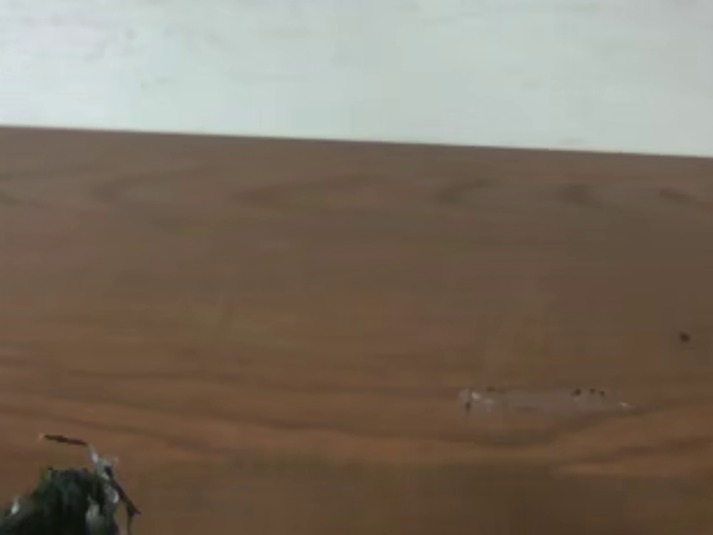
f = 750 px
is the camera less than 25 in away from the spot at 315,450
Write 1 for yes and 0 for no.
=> 1
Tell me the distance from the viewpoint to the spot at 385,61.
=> 587 mm
